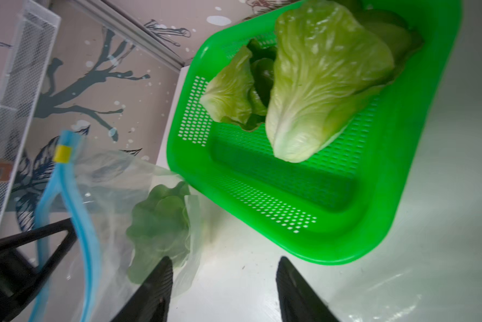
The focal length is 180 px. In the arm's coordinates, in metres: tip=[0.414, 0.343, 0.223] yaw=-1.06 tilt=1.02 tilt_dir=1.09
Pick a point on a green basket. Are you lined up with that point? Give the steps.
Green basket: pixel (384, 225)
Going straight down, the gripper lands at: (305, 249)
Offset right in the picture ≈ 0.064 m
Offset up in the picture ≈ 0.020 m
Picture right, in the arm's axes = (cos(yaw), sin(yaw)) = (cos(-1.06), sin(-1.06)) = (0.489, -0.872)
Picture up, in the arm's axes = (-sin(yaw), cos(yaw)) = (0.872, 0.489)
Move = offset right · picture right + offset up · picture up = 0.064 · (0.489, -0.872) + 0.020 · (0.872, 0.489) = (0.049, -0.046) m
Goal = tip + move = (0.414, 0.343) + (0.049, -0.046) = (0.463, 0.297) m
Length of the move = √(0.049² + (-0.046)²) = 0.067 m
Lined up (within 0.02 m)? 0.067 ≥ 0.02, so no
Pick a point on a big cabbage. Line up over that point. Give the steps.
Big cabbage: pixel (320, 84)
Going straight down, the gripper lands at: (305, 249)
Offset right in the picture ≈ 0.044 m
Offset up in the picture ≈ 0.136 m
Picture right, in the arm's axes = (cos(yaw), sin(yaw)) = (cos(-1.06), sin(-1.06)) = (0.489, -0.872)
Picture up, in the arm's axes = (-sin(yaw), cos(yaw)) = (0.872, 0.489)
Move = offset right · picture right + offset up · picture up = 0.044 · (0.489, -0.872) + 0.136 · (0.872, 0.489) = (0.140, 0.028) m
Goal = tip + move = (0.414, 0.343) + (0.140, 0.028) = (0.554, 0.371) m
Length of the move = √(0.140² + 0.028²) = 0.143 m
Already lined up (within 0.02 m)? 0.143 ≥ 0.02, so no
